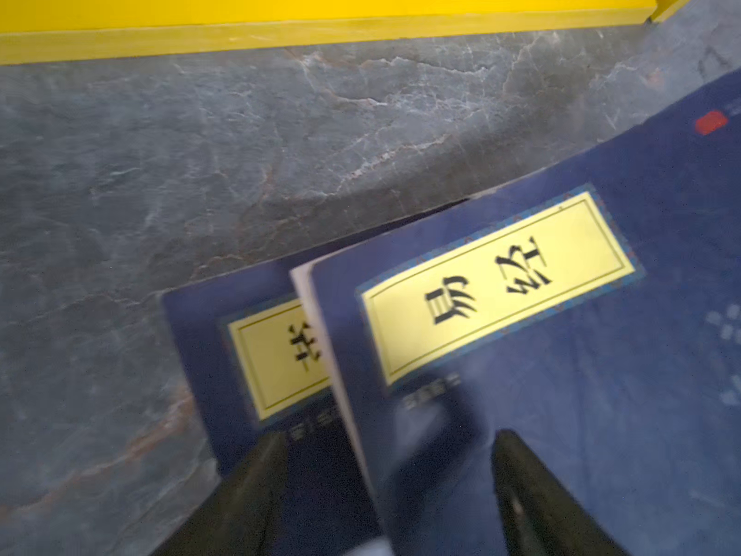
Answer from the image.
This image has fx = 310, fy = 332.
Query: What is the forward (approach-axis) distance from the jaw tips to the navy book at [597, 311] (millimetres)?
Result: 35 mm
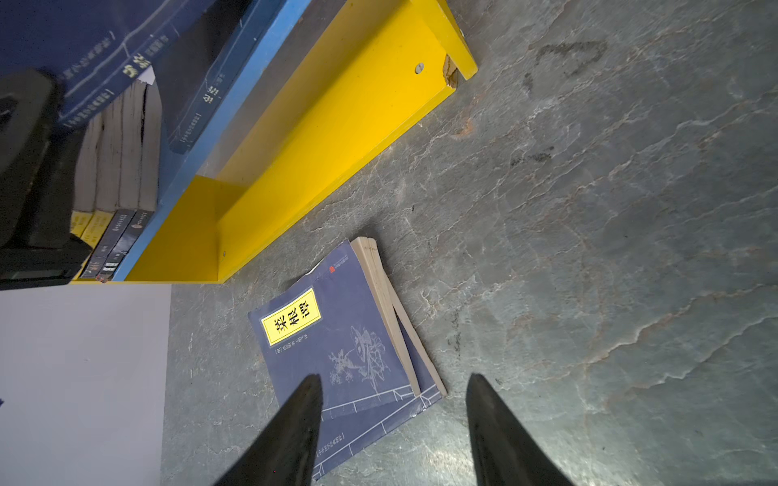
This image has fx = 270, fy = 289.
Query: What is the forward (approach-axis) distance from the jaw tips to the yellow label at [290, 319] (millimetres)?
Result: 174 mm
